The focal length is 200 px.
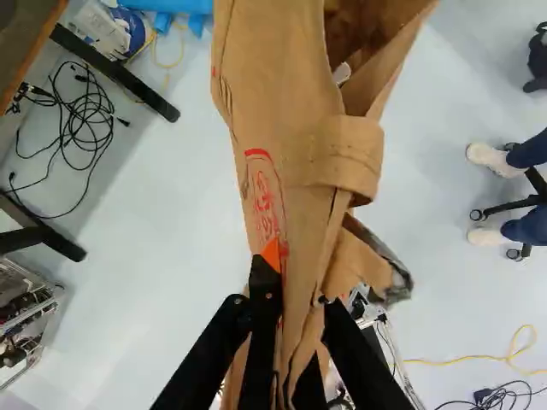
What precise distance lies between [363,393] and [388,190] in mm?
1180

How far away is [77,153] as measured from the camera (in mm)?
989

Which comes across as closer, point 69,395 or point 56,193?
point 56,193

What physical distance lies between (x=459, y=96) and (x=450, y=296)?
114.3 cm

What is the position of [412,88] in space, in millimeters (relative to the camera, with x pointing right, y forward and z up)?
(675, 1037, 647)

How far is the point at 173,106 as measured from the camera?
98.0 cm

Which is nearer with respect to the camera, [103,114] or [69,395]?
[103,114]

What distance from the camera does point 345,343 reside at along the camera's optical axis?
0.100 meters

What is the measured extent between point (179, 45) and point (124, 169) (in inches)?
25.77

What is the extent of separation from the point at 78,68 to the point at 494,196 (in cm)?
228.7

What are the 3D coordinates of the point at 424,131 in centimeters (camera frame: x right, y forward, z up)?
(75.9, 107.2, 43.8)

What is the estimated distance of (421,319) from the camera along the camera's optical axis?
124.0 centimetres

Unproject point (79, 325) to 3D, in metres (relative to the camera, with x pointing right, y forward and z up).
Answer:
(-1.150, 1.120, -0.638)

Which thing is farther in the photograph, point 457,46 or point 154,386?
point 154,386

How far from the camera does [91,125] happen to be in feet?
3.191

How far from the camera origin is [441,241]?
117.2 centimetres

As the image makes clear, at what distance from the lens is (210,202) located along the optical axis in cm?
106.5

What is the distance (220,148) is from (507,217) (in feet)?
5.414

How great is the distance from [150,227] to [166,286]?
13.28 inches

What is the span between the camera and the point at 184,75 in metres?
0.965

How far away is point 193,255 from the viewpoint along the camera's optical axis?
110.3cm
